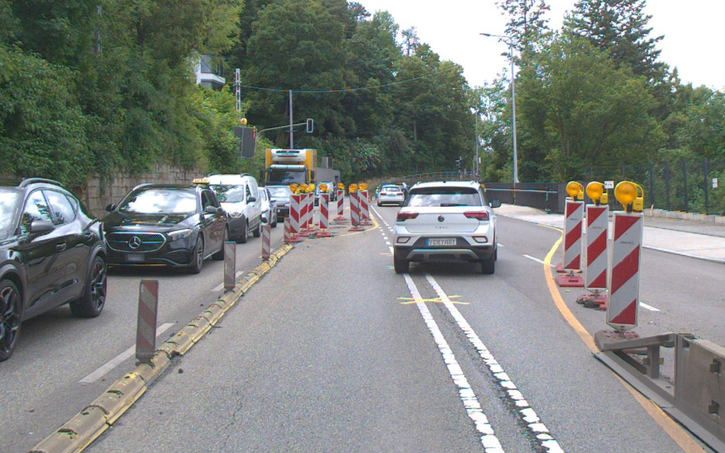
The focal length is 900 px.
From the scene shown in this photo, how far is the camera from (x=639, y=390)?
6881mm

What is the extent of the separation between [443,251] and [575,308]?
146 inches

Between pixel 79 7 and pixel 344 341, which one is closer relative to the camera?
pixel 344 341

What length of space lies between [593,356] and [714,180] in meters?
25.7

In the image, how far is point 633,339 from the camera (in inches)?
304

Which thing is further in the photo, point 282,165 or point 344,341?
point 282,165

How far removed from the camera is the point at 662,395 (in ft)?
21.8

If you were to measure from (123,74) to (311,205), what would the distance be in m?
7.77

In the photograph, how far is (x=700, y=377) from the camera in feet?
19.4

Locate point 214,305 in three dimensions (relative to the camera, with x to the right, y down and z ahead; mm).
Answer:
(-1891, 964, 11682)

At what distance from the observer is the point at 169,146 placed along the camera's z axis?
3110 centimetres

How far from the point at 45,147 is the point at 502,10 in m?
53.6

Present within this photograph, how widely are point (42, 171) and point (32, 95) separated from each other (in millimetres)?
1823

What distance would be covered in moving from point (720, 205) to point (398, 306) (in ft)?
78.9

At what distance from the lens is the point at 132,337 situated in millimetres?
9209

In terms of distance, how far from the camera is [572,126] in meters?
44.3

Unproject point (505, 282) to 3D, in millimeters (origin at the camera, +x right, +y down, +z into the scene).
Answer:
(2257, 850, 14266)

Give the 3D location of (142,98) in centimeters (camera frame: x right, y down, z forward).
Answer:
(-729, -403, 2990)

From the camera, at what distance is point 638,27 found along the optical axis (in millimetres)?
61359

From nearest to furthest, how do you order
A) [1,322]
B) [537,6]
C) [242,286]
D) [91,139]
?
[1,322] → [242,286] → [91,139] → [537,6]

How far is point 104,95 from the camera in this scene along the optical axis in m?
25.1

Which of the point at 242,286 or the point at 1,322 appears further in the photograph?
the point at 242,286

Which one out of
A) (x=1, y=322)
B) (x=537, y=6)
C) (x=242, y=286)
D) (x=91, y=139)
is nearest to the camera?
(x=1, y=322)
